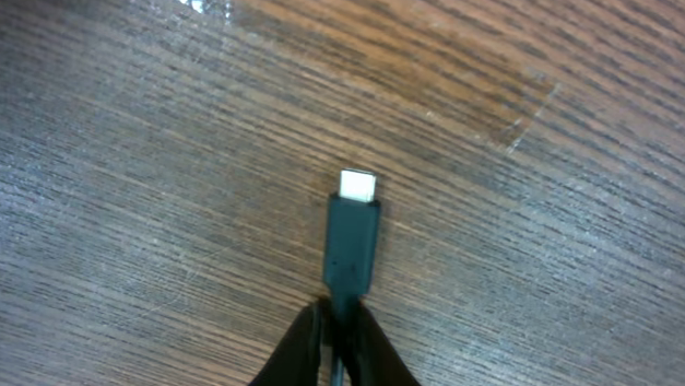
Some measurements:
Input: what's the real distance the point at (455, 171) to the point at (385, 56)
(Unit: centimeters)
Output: Estimated: 3.1 centimeters.
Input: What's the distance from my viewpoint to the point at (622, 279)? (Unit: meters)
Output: I'd estimate 0.094 meters.
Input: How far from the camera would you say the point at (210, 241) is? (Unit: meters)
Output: The depth is 0.090 meters.
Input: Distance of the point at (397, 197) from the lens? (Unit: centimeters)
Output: Its depth is about 8.7 centimeters.
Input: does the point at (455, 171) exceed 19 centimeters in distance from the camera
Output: No
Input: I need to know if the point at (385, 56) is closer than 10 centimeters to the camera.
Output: Yes
